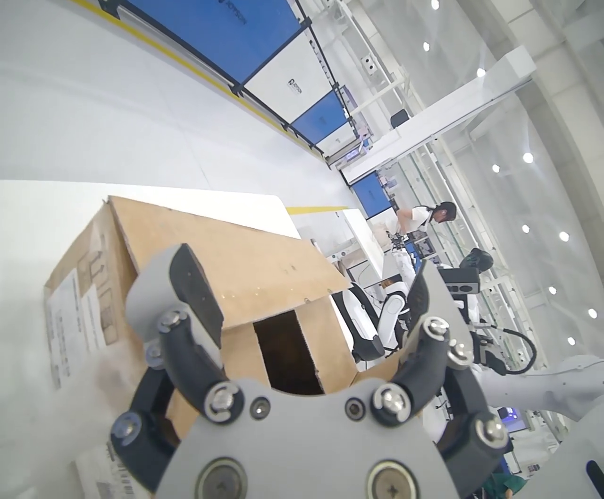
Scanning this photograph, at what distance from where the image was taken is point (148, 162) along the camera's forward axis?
117.5 centimetres

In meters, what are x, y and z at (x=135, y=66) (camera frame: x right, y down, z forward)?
(-1.146, -1.197, 1.376)

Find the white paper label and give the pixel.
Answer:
[71, 313]

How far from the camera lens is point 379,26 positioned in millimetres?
4967

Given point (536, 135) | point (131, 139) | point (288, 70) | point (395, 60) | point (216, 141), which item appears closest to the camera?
point (131, 139)

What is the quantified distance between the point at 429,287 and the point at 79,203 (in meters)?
0.39

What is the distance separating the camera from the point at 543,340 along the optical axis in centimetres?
527.0

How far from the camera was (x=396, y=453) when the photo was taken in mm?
49

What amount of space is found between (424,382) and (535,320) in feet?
26.37

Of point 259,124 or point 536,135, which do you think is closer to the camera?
point 259,124

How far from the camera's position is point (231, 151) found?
1997 millimetres

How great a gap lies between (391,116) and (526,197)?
367.1cm

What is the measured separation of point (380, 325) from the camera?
2.07m

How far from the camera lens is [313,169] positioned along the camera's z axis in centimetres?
426.9

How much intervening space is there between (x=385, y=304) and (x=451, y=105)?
469.3cm

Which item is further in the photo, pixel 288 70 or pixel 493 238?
pixel 493 238

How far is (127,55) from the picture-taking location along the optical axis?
52.87 inches

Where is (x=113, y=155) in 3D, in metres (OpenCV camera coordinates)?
(-0.923, -0.441, 1.010)
